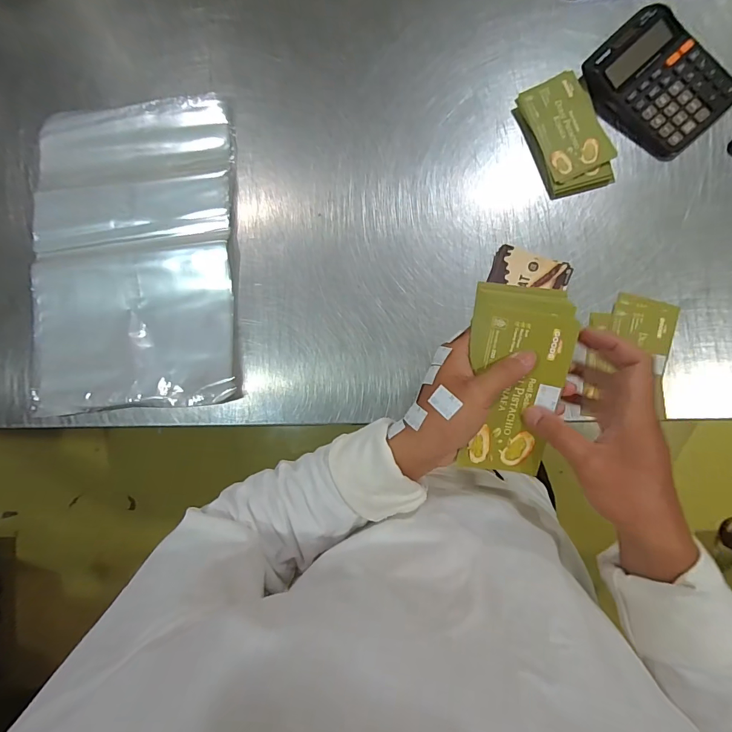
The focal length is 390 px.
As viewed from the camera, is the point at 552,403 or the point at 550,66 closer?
the point at 552,403

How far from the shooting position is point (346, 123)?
55.1 centimetres

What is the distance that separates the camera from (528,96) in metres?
0.503

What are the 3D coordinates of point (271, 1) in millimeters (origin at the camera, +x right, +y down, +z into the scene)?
(-138, -530, 561)

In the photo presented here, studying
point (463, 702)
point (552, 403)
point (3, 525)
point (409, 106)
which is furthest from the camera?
point (3, 525)

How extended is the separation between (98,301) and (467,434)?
1.838 ft

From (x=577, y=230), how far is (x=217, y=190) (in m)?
0.500

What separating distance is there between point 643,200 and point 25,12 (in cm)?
102.4

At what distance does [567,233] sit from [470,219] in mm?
125

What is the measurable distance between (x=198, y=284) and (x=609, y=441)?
1.745 feet

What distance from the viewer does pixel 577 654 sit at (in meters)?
0.211

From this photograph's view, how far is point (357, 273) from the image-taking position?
1.758 feet

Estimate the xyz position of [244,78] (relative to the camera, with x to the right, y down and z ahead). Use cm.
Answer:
(-18.2, -43.1, 57.8)

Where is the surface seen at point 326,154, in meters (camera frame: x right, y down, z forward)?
(-0.056, -0.304, 0.555)

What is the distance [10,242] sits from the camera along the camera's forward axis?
2.291ft

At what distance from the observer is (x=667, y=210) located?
482 millimetres

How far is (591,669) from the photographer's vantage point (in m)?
0.204

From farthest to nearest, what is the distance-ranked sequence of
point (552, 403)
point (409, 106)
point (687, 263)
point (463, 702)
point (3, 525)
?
point (3, 525) > point (409, 106) > point (687, 263) > point (552, 403) > point (463, 702)

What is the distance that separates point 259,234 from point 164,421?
1.016 ft

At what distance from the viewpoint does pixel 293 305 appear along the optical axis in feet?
1.808

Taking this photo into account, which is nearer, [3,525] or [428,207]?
[428,207]

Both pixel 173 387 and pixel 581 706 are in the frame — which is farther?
pixel 173 387

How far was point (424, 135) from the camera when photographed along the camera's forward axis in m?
0.538
